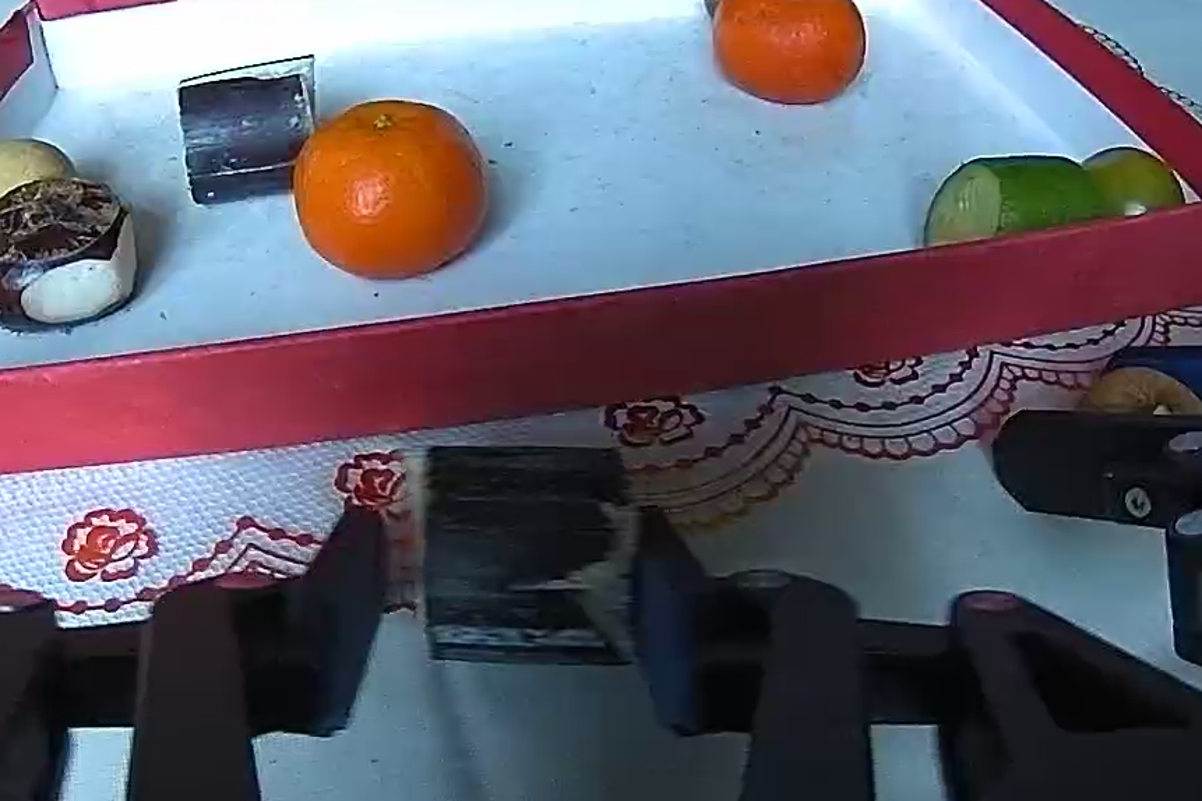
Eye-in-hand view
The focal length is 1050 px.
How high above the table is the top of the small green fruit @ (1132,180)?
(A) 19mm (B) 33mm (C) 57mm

B

